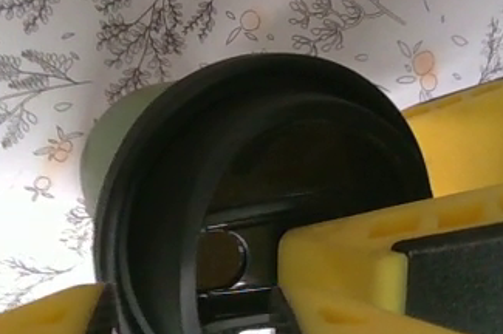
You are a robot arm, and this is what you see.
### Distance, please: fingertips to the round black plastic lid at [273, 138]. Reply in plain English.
Distance is 4.7 cm.

